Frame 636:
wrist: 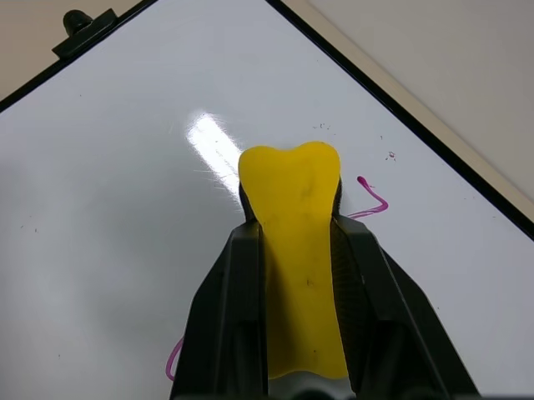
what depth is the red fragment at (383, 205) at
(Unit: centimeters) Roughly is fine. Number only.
12
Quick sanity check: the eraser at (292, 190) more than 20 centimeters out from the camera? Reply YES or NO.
NO.
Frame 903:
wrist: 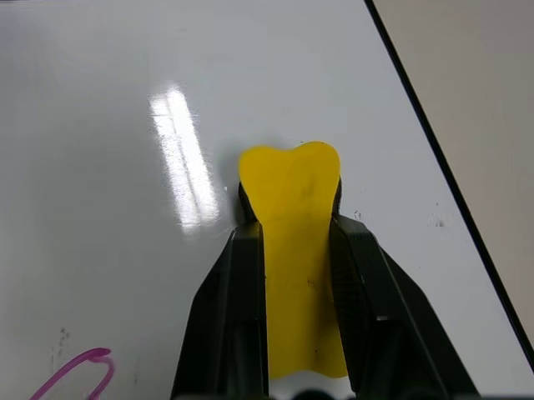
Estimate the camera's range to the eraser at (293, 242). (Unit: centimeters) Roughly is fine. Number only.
9
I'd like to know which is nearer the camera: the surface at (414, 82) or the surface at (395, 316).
surface at (395, 316)
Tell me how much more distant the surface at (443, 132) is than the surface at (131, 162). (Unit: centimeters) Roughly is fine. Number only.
2
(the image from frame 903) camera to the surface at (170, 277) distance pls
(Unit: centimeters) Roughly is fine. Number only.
11
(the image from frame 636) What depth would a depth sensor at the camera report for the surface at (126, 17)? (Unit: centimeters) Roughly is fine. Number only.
15
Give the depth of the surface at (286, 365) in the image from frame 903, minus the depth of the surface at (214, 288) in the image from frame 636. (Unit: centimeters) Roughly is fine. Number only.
2
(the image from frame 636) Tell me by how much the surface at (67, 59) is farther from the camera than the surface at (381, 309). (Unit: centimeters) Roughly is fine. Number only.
8
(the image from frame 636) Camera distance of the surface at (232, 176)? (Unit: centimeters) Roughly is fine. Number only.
13
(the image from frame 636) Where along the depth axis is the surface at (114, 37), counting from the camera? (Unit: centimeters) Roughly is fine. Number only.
15
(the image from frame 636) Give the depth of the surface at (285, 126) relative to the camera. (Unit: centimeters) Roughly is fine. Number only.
13
